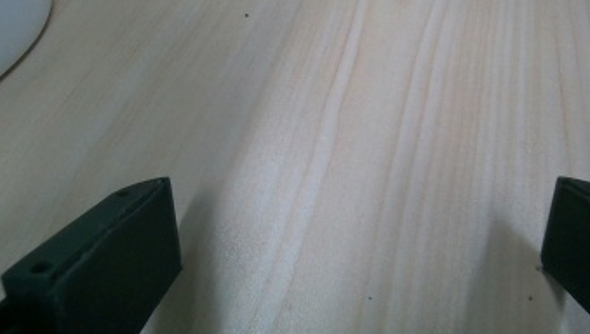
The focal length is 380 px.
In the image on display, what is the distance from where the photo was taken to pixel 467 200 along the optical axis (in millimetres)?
102

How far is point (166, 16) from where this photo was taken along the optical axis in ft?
0.458

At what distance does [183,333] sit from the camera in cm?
9.1

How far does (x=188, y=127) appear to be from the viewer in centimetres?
11.7

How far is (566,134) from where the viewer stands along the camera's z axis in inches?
4.31

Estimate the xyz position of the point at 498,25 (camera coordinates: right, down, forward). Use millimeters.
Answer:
(74, -52, 132)

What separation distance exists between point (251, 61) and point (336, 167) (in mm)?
49

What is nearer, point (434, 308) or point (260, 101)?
point (434, 308)

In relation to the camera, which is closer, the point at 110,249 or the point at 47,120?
the point at 110,249

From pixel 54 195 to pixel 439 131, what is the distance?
0.112m

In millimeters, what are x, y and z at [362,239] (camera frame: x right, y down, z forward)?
(18, 19, 99)

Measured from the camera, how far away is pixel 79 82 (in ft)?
0.417

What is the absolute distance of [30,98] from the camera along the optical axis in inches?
4.92

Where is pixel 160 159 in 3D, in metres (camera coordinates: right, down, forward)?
(-0.039, -0.002, 0.113)

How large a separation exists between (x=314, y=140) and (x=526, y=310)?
0.071 meters

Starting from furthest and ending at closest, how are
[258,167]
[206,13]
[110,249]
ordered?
[206,13], [258,167], [110,249]

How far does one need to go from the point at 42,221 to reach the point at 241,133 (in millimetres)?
58

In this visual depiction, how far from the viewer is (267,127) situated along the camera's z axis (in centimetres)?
11.6

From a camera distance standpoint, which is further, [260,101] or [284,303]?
[260,101]

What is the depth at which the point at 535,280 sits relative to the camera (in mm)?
91

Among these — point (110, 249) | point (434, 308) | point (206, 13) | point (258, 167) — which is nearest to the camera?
point (110, 249)

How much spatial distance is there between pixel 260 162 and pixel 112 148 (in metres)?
0.044

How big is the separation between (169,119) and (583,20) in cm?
15.1
